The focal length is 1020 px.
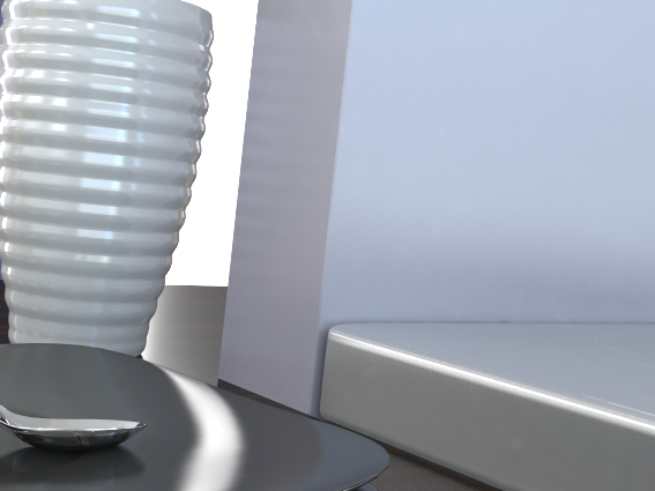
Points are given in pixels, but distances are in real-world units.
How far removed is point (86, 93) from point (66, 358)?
0.25 m

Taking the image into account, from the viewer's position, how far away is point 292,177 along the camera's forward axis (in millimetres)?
625

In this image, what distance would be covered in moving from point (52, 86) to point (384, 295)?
247 millimetres

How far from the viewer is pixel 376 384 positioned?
56cm

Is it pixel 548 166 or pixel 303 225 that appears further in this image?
pixel 548 166

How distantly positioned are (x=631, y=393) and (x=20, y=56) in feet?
1.40

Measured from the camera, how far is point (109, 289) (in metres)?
0.67

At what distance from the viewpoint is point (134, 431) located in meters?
0.34

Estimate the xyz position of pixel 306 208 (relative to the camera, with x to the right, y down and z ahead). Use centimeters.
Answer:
(-1, -2, 61)

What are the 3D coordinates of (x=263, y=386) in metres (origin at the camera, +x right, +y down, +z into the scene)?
(-0.04, 0.09, 0.64)

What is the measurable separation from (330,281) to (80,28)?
0.23 meters

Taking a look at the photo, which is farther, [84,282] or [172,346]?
[172,346]

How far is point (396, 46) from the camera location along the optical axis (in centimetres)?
61

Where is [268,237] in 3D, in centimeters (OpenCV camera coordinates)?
(-4, -1, 64)

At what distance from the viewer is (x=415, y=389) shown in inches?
21.1

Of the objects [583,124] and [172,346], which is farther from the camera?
[172,346]

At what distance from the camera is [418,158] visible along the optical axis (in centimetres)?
63

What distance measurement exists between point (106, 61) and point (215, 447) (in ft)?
1.20

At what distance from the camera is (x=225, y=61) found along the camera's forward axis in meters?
6.99

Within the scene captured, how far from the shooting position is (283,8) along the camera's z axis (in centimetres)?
64

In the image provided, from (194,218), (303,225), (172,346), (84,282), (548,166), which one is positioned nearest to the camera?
(303,225)

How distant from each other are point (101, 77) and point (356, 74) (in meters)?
0.17

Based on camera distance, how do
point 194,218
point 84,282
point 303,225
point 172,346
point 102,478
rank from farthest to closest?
point 194,218 → point 172,346 → point 84,282 → point 303,225 → point 102,478
